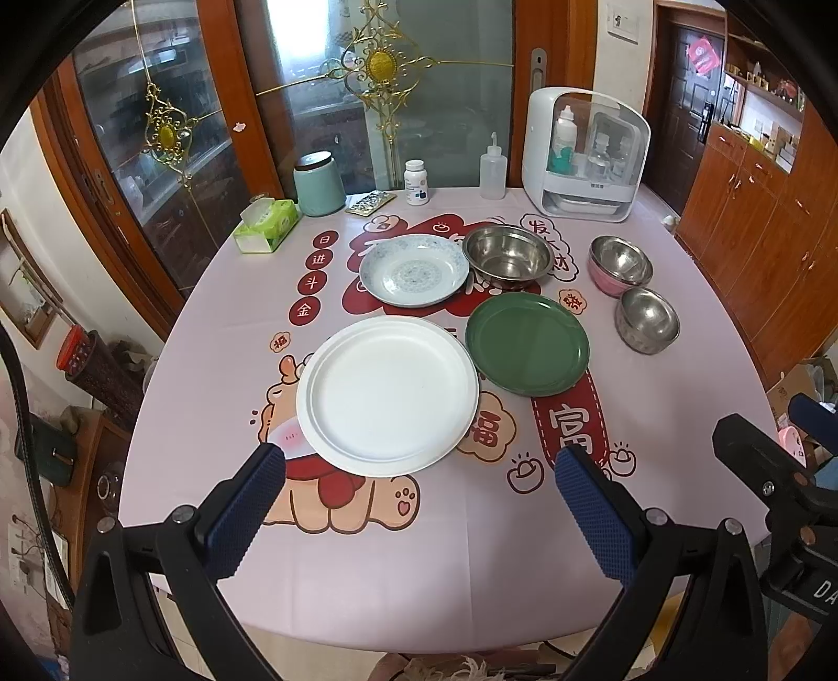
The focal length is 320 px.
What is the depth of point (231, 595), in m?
0.256
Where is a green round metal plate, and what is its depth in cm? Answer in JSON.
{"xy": [526, 343], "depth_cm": 42.4}
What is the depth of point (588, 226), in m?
0.605
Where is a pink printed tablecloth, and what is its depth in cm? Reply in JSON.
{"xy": [209, 335], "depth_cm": 49.3}
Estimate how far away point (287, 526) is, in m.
0.312
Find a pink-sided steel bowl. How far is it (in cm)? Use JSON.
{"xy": [620, 264], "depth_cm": 47.0}
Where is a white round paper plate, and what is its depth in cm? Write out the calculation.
Pixel: (387, 387)
Edges: (296, 396), (478, 396)
Apparent size = 478 - 296 = 182 px
Physical size ≈ 22.9 cm
Distance from the camera = focal length * physical size / apparent size = 320 * 22.9 / 182 = 40.3 cm
